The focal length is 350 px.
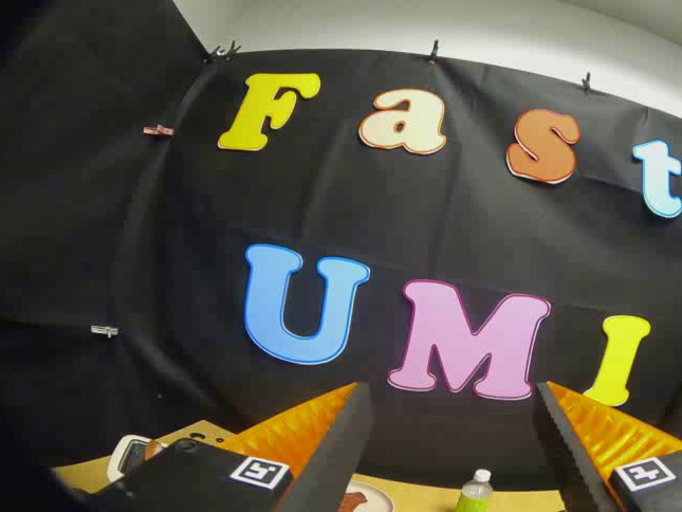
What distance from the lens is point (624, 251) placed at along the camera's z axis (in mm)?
642

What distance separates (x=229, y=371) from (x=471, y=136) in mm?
985

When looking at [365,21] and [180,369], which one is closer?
[180,369]

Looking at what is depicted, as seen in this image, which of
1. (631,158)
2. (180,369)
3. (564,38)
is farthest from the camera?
(564,38)

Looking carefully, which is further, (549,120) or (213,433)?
(213,433)

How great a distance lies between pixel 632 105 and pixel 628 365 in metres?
0.938

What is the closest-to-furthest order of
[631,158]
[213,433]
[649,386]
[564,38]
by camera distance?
[649,386] → [631,158] → [213,433] → [564,38]

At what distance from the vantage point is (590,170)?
2.326ft

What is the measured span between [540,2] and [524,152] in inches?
58.58

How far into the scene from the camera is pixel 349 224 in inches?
33.49

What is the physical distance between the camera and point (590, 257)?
0.665m

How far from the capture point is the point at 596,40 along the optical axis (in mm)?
1075

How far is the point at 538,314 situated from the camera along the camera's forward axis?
0.674 meters

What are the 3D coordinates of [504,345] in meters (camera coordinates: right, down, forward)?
(0.352, 0.235, 0.686)

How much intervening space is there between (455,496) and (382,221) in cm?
80.1

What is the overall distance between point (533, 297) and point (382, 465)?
2.026ft

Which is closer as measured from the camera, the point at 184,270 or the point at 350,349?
the point at 350,349

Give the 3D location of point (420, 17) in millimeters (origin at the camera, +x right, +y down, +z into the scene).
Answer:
(257, -1348, 1304)

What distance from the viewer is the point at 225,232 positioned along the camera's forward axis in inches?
37.66

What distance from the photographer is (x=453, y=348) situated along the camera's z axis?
28.33 inches

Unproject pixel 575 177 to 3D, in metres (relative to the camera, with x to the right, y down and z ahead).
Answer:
(0.585, -0.240, 0.717)

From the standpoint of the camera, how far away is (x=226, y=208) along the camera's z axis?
969mm

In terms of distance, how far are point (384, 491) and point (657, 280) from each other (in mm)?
930
